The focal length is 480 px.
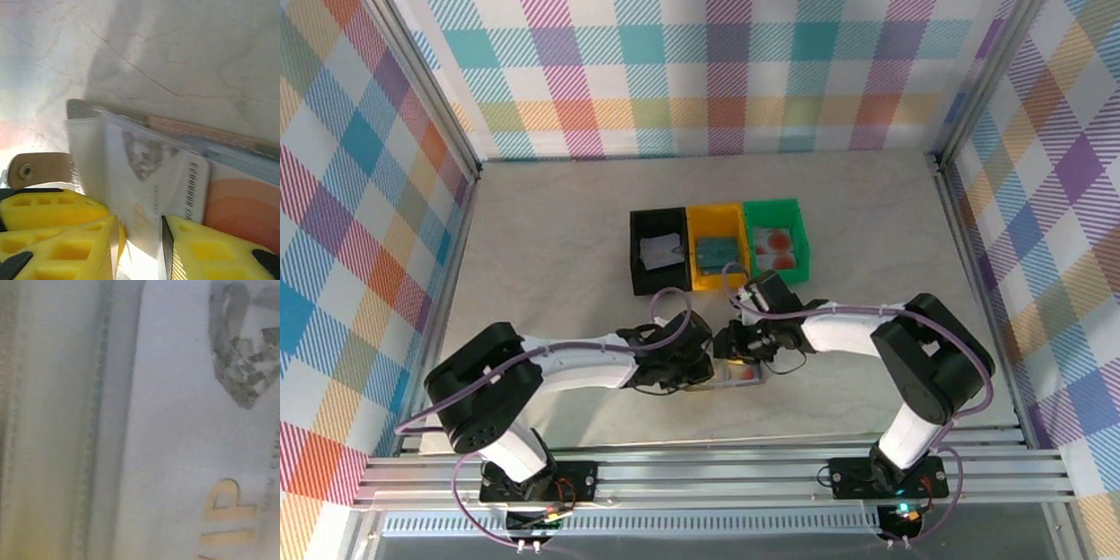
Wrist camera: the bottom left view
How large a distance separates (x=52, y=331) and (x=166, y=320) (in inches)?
0.75

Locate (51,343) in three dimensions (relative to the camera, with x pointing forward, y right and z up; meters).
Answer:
(0.071, -0.013, 0.011)

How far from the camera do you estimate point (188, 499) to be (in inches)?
3.39

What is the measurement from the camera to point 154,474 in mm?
82

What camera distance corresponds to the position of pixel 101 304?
0.073m

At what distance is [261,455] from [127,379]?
0.031 m

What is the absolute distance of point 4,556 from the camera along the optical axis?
2.96 inches

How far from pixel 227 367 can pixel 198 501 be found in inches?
0.96

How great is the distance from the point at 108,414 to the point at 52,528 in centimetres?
2.1

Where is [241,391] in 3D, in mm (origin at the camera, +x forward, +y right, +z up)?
(86, 18, 5)

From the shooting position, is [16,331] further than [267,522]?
No

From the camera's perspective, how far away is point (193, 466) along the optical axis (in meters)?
0.085

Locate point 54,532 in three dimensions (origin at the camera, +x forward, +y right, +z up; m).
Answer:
(0.078, -0.014, -0.018)

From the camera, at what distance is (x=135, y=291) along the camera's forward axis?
0.075 m

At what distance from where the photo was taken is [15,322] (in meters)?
0.068

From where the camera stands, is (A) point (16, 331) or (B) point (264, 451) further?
(B) point (264, 451)

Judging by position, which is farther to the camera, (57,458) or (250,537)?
(250,537)

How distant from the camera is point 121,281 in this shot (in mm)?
74

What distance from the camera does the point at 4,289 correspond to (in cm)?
6.6
